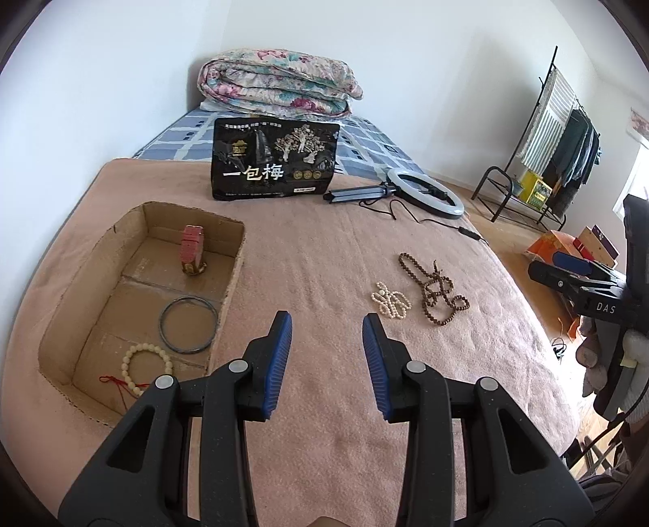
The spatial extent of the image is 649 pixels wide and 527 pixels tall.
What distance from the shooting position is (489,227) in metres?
1.554

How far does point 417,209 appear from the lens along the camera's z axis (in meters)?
0.594

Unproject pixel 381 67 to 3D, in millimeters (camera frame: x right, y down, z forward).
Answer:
(363, -1223, 1264)

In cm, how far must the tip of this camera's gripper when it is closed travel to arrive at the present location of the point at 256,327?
16.2

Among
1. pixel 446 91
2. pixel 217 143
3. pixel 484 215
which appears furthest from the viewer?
pixel 484 215

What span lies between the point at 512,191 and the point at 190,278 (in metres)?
2.057

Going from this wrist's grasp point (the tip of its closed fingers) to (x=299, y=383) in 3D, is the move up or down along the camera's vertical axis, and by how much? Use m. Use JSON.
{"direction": "down", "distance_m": 0.096}

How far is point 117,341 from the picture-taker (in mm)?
188

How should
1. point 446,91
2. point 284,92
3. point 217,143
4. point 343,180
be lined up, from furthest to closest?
point 446,91
point 284,92
point 343,180
point 217,143

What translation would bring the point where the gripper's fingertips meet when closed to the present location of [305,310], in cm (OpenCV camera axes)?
(-2.4, 3.3, 17.0)

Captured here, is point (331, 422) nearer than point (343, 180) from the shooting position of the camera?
Yes

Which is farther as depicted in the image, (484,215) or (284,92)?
(484,215)

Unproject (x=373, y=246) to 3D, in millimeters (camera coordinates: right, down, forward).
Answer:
(84, -16, 431)

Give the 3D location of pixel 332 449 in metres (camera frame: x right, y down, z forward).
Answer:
(0.007, 0.185, 0.186)

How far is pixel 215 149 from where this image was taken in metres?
0.358

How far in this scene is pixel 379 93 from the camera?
140.1 centimetres

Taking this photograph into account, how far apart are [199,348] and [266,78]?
107.9 centimetres

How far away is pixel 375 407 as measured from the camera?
227mm

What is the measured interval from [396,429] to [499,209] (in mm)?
1952

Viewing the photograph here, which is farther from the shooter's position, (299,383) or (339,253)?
(339,253)

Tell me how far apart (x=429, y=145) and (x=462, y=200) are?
0.509 m

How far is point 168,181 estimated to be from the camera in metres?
0.417

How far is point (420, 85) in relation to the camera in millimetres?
1367

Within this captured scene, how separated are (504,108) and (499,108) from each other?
68mm

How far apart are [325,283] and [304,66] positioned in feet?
3.210

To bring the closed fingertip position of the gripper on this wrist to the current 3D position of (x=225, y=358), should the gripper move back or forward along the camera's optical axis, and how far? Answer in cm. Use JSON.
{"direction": "forward", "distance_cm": 9.8}

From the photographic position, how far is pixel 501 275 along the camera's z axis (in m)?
0.488
